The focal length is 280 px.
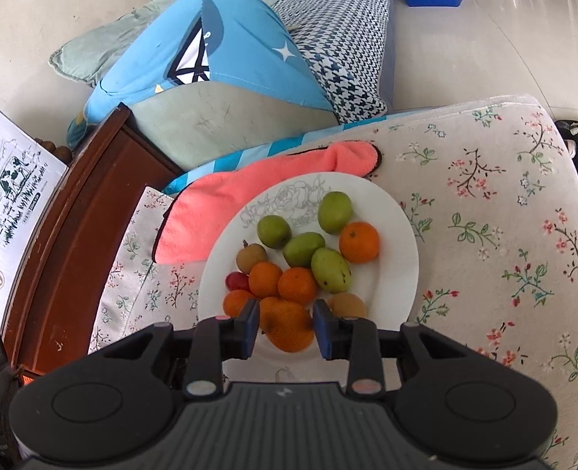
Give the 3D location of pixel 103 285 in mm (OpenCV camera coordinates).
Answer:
(-298, 80, 375)

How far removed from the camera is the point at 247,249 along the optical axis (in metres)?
0.250

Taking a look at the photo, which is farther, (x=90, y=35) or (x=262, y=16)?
(x=90, y=35)

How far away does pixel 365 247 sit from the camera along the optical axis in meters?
0.196

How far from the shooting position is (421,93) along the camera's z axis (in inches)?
28.88

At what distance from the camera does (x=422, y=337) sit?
8.0 cm

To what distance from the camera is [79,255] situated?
34.3cm

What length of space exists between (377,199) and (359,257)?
0.186 ft

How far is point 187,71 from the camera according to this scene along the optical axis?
11.77 inches

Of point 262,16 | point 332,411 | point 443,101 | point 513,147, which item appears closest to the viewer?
point 332,411

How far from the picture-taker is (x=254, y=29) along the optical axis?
247mm

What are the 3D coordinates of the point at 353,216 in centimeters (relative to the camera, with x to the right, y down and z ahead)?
(5.4, -1.5, 23.3)

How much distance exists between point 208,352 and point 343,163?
0.750 feet

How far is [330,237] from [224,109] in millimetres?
247

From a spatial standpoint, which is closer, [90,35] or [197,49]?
[197,49]

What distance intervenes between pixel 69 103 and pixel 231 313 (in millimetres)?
823

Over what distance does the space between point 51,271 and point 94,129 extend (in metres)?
0.309

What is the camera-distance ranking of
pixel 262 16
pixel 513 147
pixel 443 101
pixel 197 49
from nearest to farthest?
pixel 513 147 → pixel 262 16 → pixel 197 49 → pixel 443 101

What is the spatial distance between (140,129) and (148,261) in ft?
0.798

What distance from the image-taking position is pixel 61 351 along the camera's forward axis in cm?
29.9

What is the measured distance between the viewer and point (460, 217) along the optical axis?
0.193 m

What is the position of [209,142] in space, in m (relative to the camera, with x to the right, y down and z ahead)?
(-0.129, -0.153, 0.432)

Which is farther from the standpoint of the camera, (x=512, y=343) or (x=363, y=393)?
(x=512, y=343)
